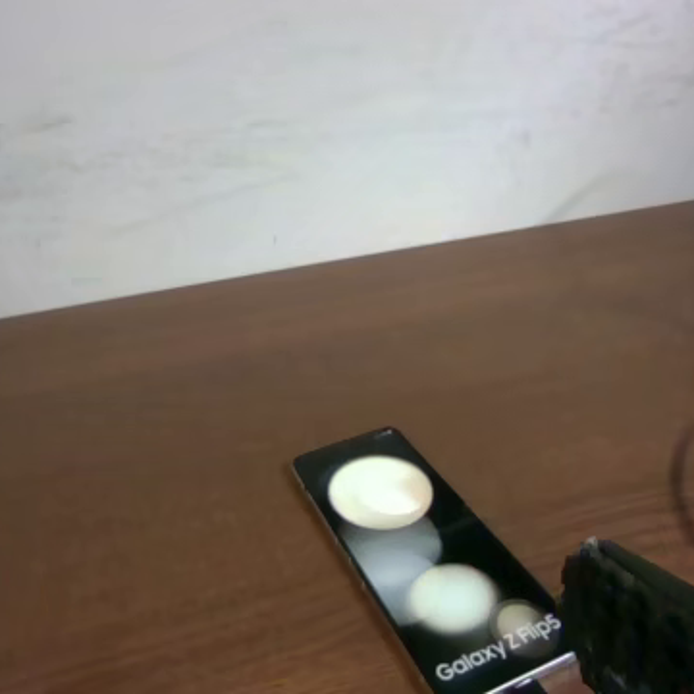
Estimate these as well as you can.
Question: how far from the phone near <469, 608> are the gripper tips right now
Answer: approx. 0.215 m

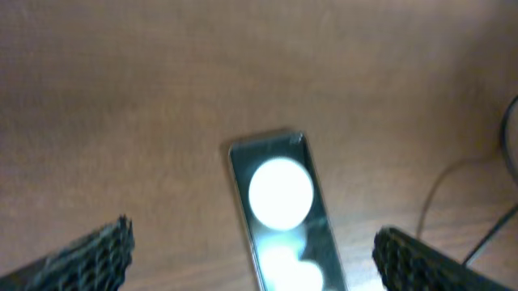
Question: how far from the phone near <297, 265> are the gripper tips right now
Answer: approx. 0.132 m

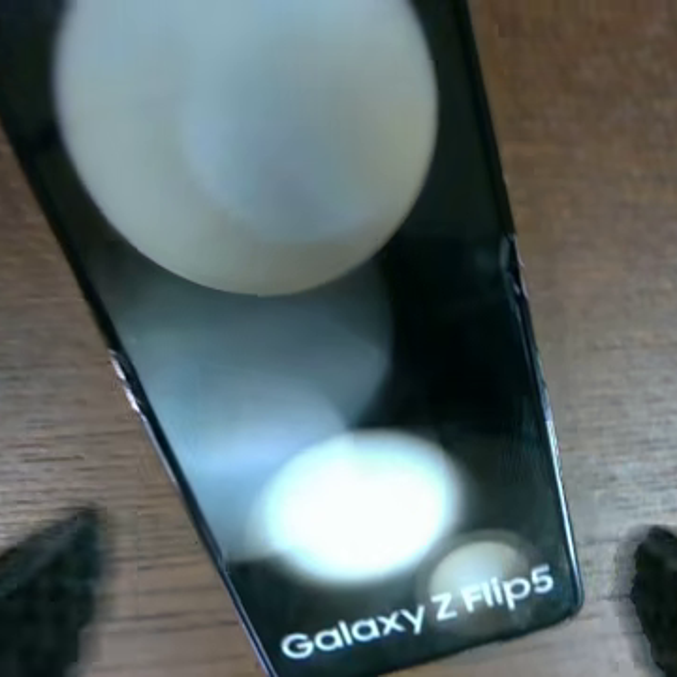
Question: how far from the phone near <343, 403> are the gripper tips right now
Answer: approx. 0.028 m

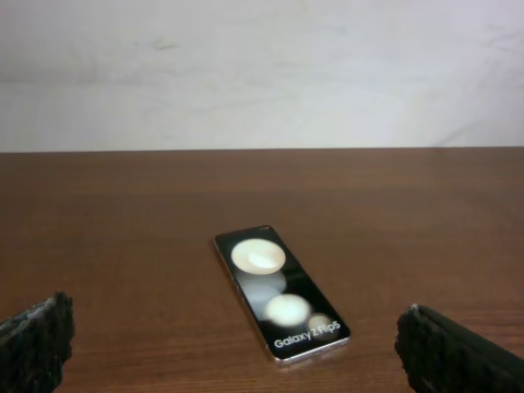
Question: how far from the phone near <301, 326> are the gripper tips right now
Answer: approx. 0.223 m

